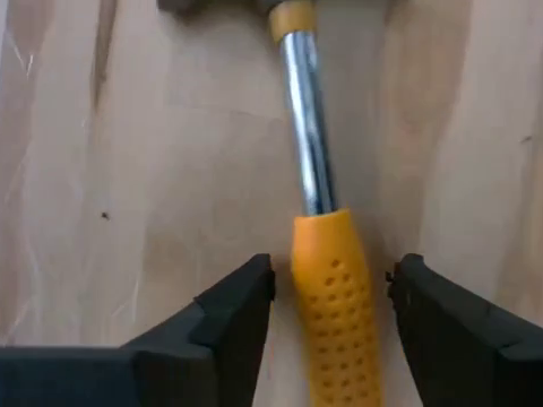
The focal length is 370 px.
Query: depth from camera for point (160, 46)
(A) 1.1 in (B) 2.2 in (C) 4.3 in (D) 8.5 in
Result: (C)
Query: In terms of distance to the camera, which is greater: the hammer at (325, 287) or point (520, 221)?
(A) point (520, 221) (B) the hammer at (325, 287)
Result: (A)
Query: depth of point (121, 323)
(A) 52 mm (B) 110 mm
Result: (B)
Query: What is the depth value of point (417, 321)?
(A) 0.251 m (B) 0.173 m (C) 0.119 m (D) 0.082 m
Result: (D)
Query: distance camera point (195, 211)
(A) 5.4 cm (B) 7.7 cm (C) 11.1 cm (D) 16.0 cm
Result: (C)
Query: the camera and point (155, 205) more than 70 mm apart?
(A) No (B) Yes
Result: (B)
